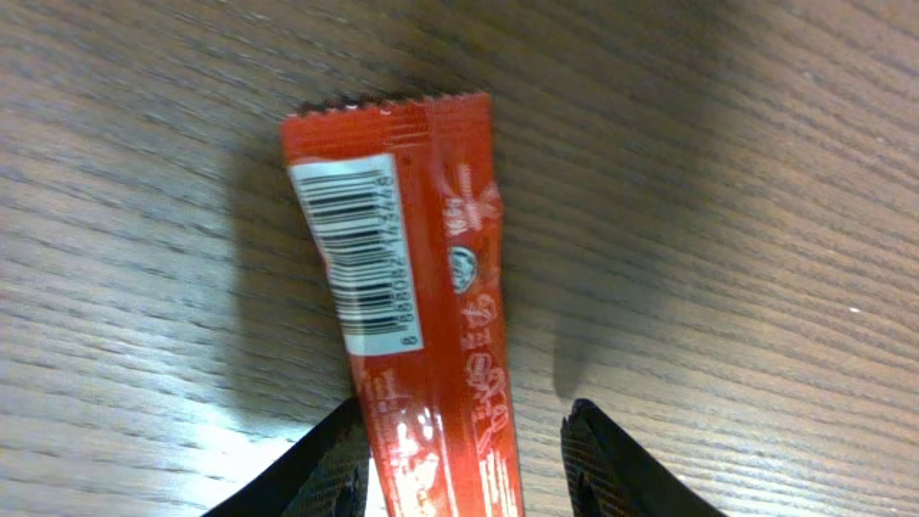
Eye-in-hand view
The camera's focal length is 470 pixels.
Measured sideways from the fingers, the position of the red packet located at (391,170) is 0.4 inches left.
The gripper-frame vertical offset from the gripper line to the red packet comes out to 2.1 inches up.
